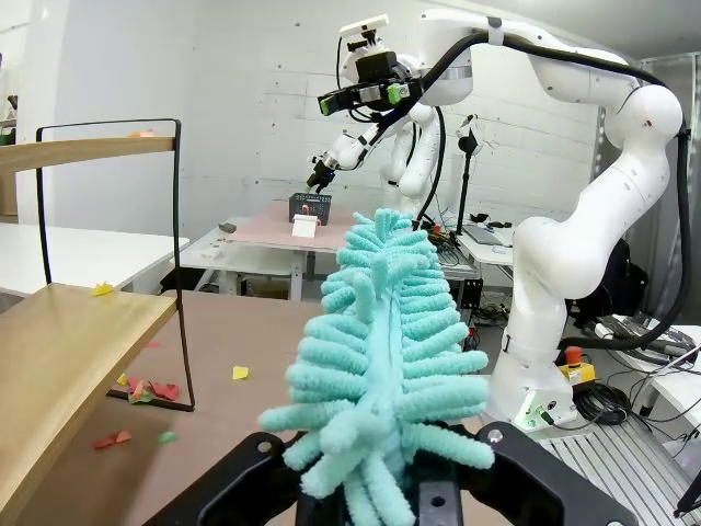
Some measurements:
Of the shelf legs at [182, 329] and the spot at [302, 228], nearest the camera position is the shelf legs at [182, 329].
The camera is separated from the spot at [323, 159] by 180.4 cm.
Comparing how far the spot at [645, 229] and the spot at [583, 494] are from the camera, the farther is the spot at [645, 229].
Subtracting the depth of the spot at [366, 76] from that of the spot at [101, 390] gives -29.1 cm.
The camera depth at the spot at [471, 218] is 248.4 cm.
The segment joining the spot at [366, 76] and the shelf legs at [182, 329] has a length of 43.8 cm.
